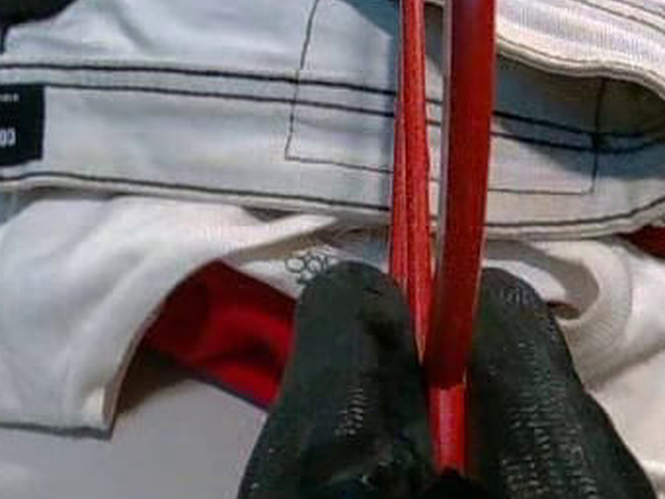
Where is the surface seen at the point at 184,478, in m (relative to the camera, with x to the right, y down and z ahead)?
(-0.041, 0.063, 0.219)

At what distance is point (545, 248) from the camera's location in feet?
0.622

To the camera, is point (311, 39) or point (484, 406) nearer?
point (484, 406)

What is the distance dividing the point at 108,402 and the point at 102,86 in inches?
3.41

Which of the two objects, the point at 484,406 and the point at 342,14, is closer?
the point at 484,406

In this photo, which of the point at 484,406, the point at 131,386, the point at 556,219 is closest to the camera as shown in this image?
the point at 484,406

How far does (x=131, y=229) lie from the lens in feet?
0.675

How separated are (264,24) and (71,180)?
0.069 meters

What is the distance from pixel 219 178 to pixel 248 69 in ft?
0.096

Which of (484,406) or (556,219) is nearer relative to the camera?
(484,406)

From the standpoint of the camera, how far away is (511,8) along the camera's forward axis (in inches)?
7.48

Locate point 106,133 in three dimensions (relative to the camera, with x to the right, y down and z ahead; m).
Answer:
(-0.061, -0.032, 0.215)

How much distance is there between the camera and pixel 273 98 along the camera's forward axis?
0.203 m

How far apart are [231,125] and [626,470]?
0.160 m

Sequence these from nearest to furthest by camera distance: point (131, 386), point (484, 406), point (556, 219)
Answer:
point (484, 406) → point (556, 219) → point (131, 386)

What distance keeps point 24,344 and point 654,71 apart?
17.1 cm

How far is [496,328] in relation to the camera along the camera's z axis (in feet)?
0.243

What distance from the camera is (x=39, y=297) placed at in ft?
0.687

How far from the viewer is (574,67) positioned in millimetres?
176

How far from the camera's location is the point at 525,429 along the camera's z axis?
63 millimetres

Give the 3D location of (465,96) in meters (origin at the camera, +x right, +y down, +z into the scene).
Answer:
(0.010, -0.012, 0.061)

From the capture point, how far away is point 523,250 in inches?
7.54

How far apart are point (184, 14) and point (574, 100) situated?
0.104 metres
